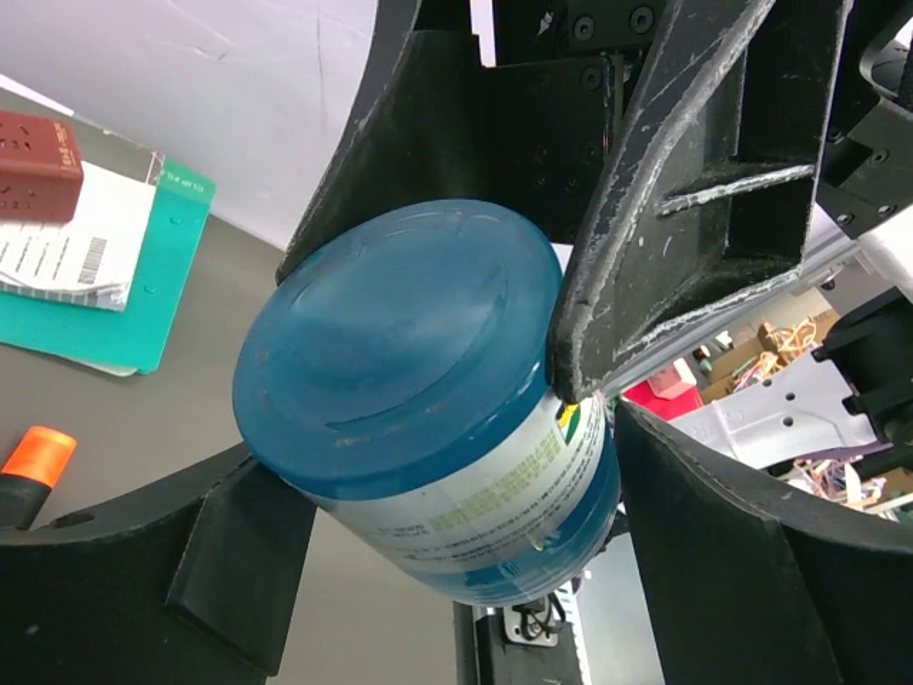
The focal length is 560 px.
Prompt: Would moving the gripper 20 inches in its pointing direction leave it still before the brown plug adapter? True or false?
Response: false

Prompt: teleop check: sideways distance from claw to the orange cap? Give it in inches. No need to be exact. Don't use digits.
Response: left ten inches

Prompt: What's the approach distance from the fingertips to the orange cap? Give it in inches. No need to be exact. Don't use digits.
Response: three inches

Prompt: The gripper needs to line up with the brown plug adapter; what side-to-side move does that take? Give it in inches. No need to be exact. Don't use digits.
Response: left eleven inches

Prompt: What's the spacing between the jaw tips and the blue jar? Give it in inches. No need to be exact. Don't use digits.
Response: three inches

